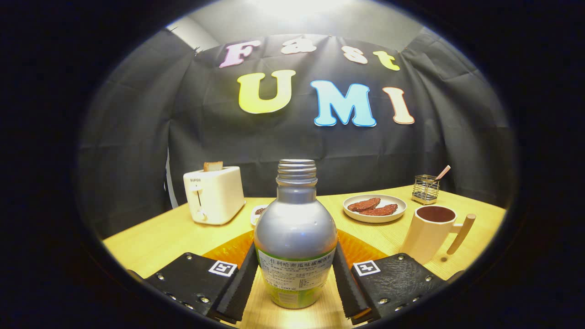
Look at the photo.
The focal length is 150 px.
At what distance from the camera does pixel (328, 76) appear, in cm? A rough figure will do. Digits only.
63
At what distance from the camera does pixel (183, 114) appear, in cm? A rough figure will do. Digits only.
62
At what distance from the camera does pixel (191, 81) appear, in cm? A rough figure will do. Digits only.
61
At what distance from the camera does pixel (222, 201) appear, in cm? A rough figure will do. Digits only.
34
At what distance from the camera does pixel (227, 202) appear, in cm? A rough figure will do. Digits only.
36
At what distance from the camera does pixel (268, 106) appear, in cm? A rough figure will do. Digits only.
63
